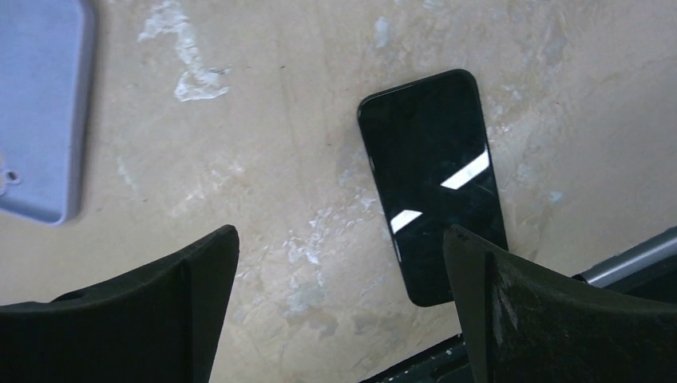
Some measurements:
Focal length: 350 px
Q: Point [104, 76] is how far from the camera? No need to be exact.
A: 21 centimeters.
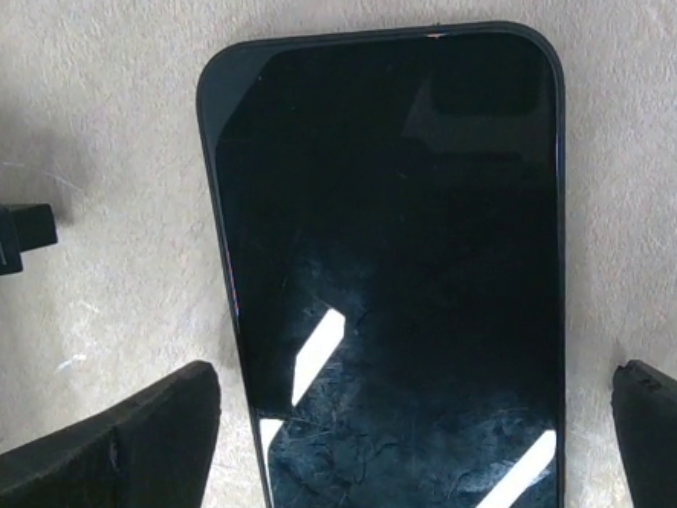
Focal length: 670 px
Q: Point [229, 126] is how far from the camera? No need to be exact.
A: 14 centimeters.
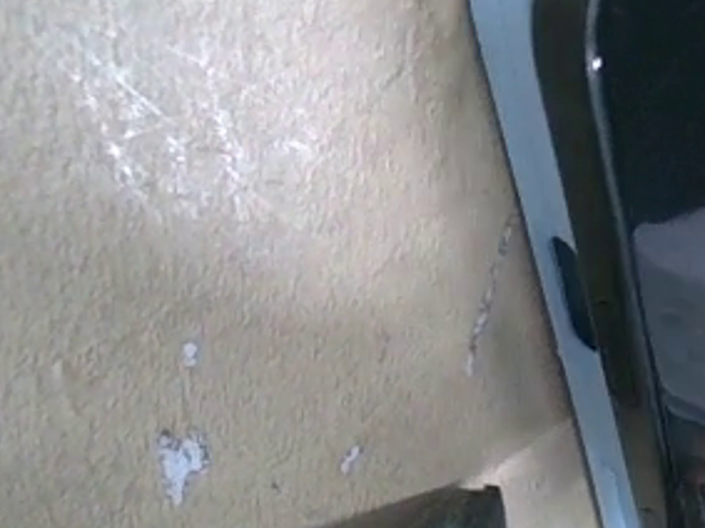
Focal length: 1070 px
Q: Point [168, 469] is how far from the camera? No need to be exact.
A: 12 centimeters.
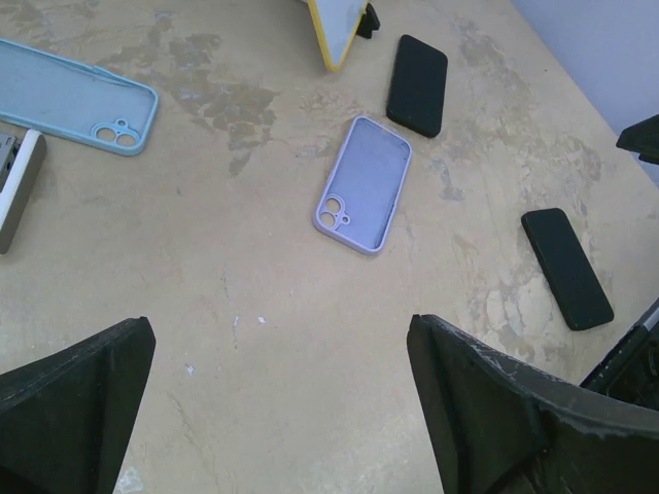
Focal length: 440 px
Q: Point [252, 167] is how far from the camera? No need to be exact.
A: 43 centimeters.
